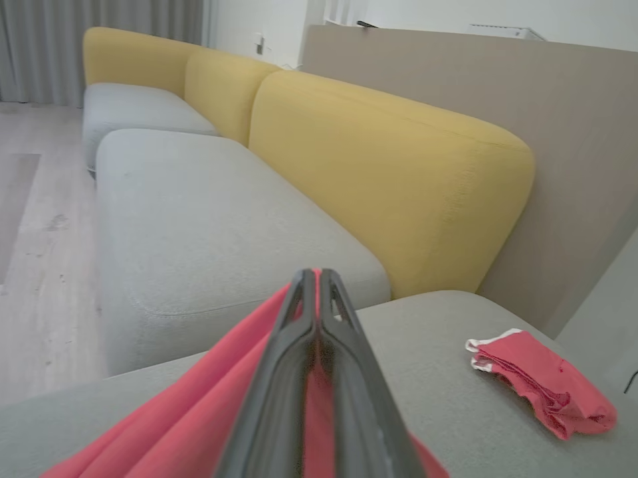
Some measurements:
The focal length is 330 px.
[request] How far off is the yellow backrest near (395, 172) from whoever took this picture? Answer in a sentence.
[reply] The photo places the yellow backrest near (395, 172) at a depth of 79.3 centimeters.
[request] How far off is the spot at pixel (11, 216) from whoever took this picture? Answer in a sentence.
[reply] The photo places the spot at pixel (11, 216) at a depth of 116.1 centimeters.
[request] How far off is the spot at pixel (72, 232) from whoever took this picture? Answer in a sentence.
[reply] The photo places the spot at pixel (72, 232) at a depth of 115.7 centimeters.
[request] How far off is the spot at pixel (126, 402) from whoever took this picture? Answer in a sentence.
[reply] The photo places the spot at pixel (126, 402) at a depth of 31.4 centimeters.
